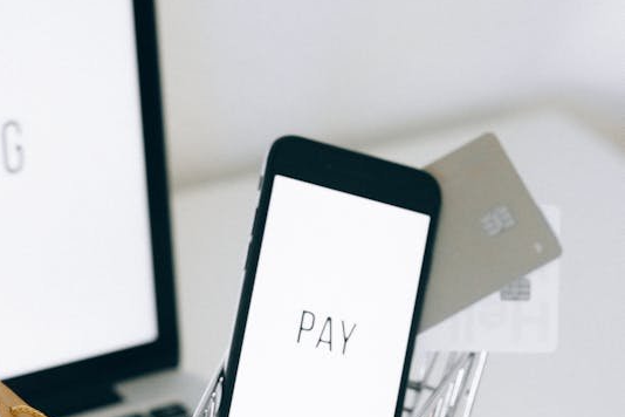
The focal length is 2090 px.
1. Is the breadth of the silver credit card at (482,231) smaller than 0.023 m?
no
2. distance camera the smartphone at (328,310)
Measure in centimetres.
roughly 79.0 cm
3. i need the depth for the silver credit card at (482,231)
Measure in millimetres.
roughly 796 mm
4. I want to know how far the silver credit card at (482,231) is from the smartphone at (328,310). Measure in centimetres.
roughly 6.7 cm
